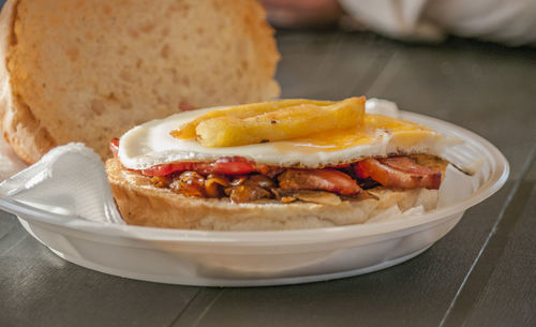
The french fry at (279, 124) appears at a camera distance of fourteen inches.
Seen from the camera, the fried egg at (292, 150) lies at a depth of fourteen inches.
The toasted bun at (244, 217) lies at roughly fourteen inches from the camera.
